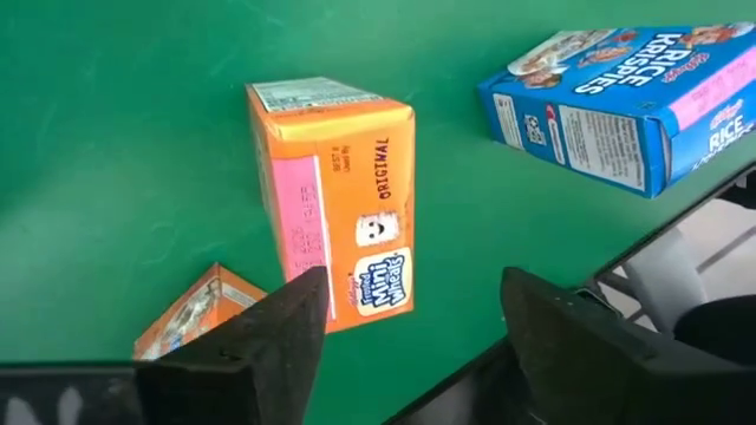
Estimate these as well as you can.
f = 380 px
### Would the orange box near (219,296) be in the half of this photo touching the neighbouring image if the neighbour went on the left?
yes

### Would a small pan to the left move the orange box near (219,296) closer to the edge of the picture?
no

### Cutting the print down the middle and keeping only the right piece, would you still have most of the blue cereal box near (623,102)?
yes

